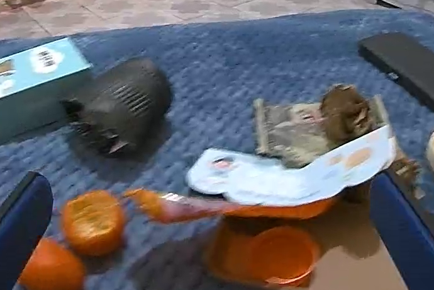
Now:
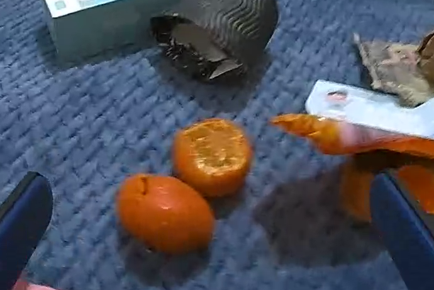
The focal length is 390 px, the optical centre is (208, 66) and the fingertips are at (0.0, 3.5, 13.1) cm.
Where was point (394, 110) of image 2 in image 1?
[278, 172]
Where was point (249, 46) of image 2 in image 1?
[137, 124]
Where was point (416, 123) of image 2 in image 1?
[297, 184]
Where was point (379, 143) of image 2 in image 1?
[215, 213]
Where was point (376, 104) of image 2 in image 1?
[261, 168]
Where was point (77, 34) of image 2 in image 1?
[3, 117]
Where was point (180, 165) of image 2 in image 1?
[65, 229]
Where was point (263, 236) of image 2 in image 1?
[133, 289]
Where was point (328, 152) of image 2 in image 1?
[166, 222]
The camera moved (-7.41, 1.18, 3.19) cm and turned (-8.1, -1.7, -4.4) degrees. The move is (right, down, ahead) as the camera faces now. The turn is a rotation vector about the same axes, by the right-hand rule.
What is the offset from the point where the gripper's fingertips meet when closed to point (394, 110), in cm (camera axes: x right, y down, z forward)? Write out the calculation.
Same point in image 1: (278, 172)
Lens distortion: too large to triangulate
Depth ≈ 24.8 cm
Right of the camera ≈ 12.9 cm
Down from the camera ≈ 3.0 cm
From the fingertips = (right, down, depth) − fingertips = (12.9, 3.0, 24.8) − (0.0, 3.5, 13.1) = (12.9, -0.5, 11.7) cm
If I closed now, would that point be between the fingertips? no
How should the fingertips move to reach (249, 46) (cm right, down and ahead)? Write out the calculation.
Same point in image 1: (137, 124)
Lens distortion: small
Without the rotation = (137, 124) rotated by (8.1, 1.7, 4.4) degrees = (147, 63)
Disparity in x = 147 − 249 = -102 px
Pixels from centre = 147 − 208 = -61 px
Depth = (focal length × move right − pixels from centre × move ahead) / disparity = (390 × (-7.41) − (-61) × 3.19) / (-102) = (-2889.9 − (-194.59)) / (-102) = -2695.31 / (-102) = 26.4 cm
Right of the camera = (x − centre x) × depth / focal length = (249 − 208) × 26.4 / 390 = 2.8 cm
Down from the camera = (y − centre y) × depth / focal length = (46 − 66) × 26.4 / 390 = -1.4 cm
From the fingertips = (right, down, depth) − fingertips = (2.8, -1.4, 26.4) − (0.0, 3.5, 13.1) = (2.8, -4.9, 13.3) cm
If I closed now, would that point be between the fingertips? no
